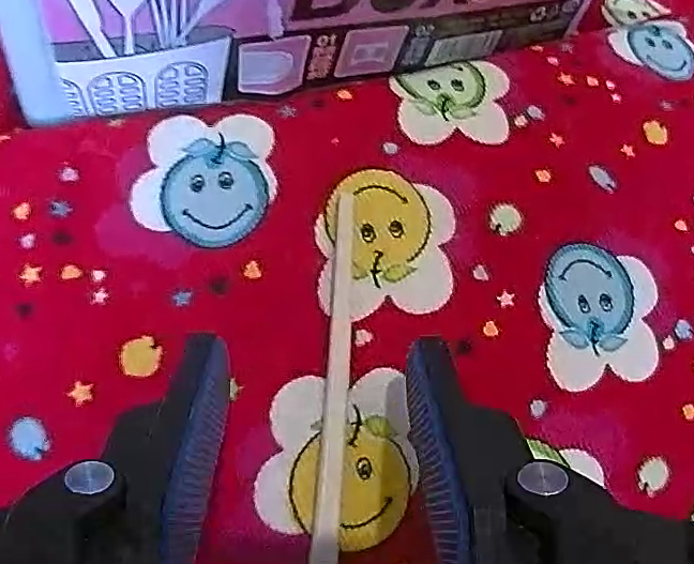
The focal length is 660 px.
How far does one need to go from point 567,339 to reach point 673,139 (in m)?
0.082

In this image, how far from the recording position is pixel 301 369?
0.466 feet

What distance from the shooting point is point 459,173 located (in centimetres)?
16.9

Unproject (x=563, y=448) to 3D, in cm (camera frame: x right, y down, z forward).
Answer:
(4.9, 3.9, 14.3)

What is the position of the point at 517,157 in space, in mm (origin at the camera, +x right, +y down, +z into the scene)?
(47, -33, 174)

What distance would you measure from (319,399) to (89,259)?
0.060 metres

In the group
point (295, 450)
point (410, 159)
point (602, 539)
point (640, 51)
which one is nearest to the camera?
point (602, 539)

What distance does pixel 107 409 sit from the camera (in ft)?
0.430

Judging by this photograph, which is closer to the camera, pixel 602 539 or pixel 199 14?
pixel 602 539

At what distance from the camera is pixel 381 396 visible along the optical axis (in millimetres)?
142

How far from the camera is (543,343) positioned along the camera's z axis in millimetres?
153

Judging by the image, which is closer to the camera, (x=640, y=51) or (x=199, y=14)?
(x=199, y=14)

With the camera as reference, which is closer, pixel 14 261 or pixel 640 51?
pixel 14 261

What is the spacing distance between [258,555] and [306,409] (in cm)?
3.3

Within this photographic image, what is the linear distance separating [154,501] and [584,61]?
0.597ft

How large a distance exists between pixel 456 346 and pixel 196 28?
0.308 ft

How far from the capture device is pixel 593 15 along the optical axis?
0.777ft

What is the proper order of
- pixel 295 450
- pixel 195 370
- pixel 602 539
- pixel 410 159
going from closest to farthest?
pixel 602 539 → pixel 195 370 → pixel 295 450 → pixel 410 159

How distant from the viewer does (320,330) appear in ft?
0.480

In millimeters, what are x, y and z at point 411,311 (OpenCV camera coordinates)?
(15, 7, 151)

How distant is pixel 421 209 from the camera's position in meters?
0.163

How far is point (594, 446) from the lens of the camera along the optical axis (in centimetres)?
14.3

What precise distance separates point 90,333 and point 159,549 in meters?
0.074
